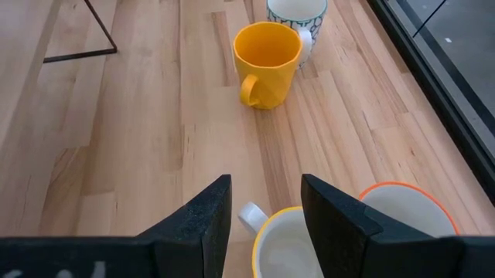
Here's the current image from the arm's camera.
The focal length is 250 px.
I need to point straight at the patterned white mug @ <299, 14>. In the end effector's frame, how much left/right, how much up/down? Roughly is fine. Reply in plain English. Shift 6 cm right and 10 cm up.
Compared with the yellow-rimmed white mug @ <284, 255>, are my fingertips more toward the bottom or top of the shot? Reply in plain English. The fingertips are nearer the top of the shot than the yellow-rimmed white mug @ <284, 255>.
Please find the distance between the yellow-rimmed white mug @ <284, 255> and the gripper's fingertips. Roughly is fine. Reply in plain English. I'd put it at 18 cm.
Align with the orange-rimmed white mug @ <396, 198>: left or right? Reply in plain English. Looks like right.
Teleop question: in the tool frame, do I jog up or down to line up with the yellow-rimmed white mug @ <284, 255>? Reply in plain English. You'd move down.
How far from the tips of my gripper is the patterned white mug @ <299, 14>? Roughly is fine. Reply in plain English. 31 cm, roughly.
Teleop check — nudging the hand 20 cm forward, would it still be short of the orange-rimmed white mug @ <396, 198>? no
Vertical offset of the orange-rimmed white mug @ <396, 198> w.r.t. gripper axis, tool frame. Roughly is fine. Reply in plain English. Should be 7 cm down.
